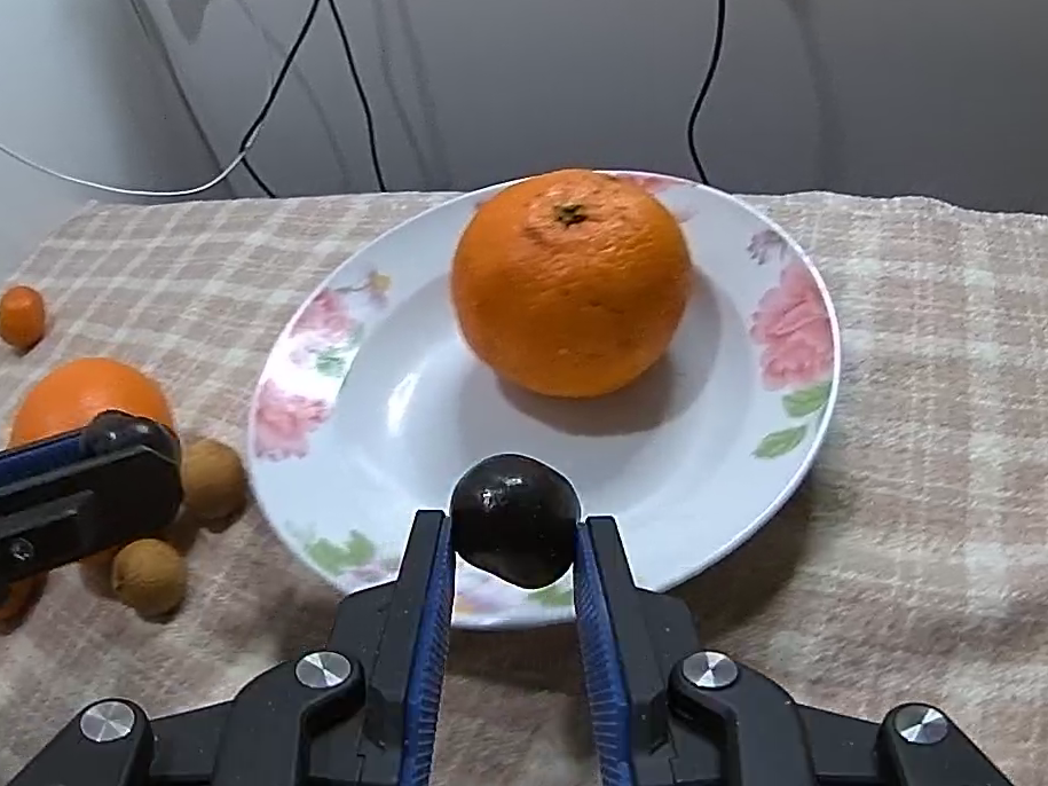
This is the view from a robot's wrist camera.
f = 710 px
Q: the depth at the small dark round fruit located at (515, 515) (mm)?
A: 115 mm
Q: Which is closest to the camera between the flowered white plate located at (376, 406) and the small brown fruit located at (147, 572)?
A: the small brown fruit
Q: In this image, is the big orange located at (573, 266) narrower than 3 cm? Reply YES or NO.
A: NO
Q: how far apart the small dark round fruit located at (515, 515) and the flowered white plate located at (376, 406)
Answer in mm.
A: 127 mm
